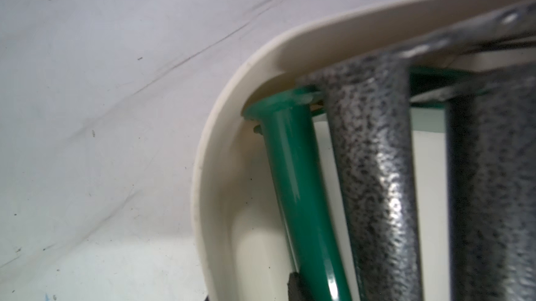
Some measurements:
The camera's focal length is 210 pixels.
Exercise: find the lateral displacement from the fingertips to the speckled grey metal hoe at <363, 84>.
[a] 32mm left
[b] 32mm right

b

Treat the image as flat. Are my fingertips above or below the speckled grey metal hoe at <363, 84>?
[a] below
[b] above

a

